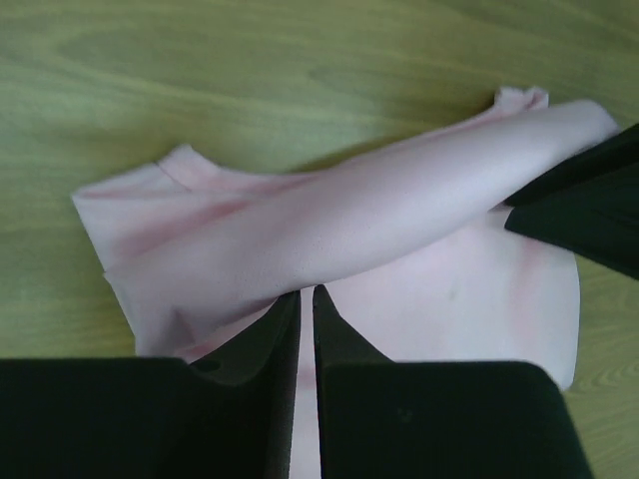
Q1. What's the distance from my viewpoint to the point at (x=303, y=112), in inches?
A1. It's roughly 6.9 inches from the lens.

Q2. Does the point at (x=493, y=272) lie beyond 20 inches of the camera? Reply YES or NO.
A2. NO

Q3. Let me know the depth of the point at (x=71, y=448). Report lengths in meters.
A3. I'd say 0.029 meters.

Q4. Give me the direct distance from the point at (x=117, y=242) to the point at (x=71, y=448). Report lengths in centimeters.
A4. Roughly 13.3 centimeters in a straight line.

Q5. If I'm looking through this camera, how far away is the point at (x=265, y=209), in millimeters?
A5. Estimated at 155 millimeters.

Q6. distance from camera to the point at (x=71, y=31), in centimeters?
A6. Roughly 13.6 centimeters from the viewpoint.

